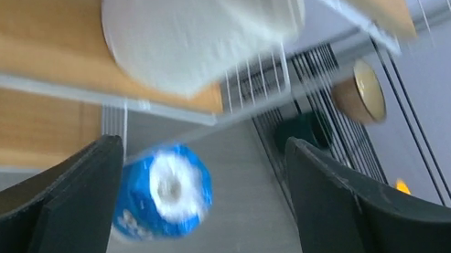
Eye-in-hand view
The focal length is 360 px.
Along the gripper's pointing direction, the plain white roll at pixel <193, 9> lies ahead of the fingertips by 8.1 centimeters.
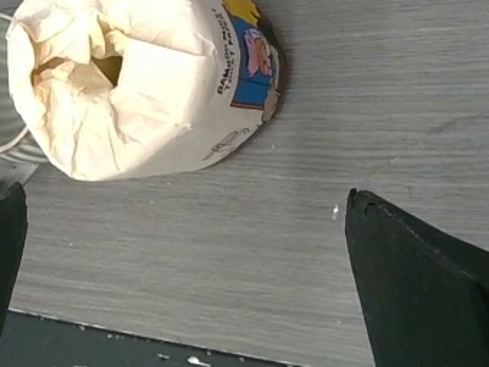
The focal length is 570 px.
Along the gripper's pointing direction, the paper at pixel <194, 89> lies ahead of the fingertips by 8.9 centimeters.
